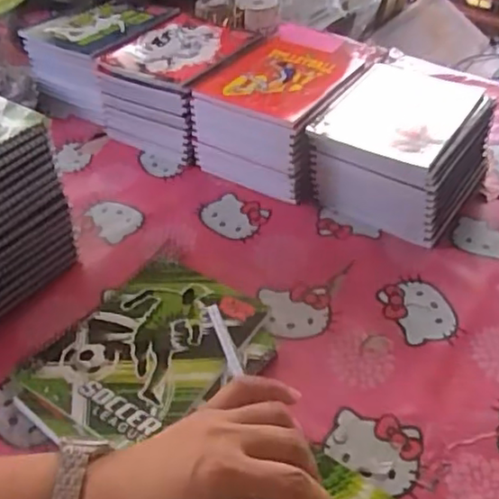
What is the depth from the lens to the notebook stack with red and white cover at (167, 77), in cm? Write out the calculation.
Edges: (195, 17), (127, 144)
Physical span across the line of sight ≈ 21.1 cm
Span in the image = √((195 − 127)² + (144 − 17)²) = 144 px
Focal length ≈ 630 px
Depth = focal length × physical span ÷ span in the image = 630 × 21.1 ÷ 144 = 92.3 cm
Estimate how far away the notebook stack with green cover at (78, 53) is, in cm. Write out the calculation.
Edges: (156, 6), (79, 117)
Physical span across the line of sight ≈ 21.4 cm
Span in the image = √((156 − 79)² + (117 − 6)²) = 135 px
Depth = focal length × physical span ÷ span in the image = 630 × 21.4 ÷ 135 = 99.9 cm
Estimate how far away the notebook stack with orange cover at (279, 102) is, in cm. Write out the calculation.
Edges: (302, 26), (232, 182)
Physical span across the line of sight ≈ 23.2 cm
Span in the image = √((302 − 232)² + (182 − 26)²) = 171 px
Depth = focal length × physical span ÷ span in the image = 630 × 23.2 ÷ 171 = 85.5 cm
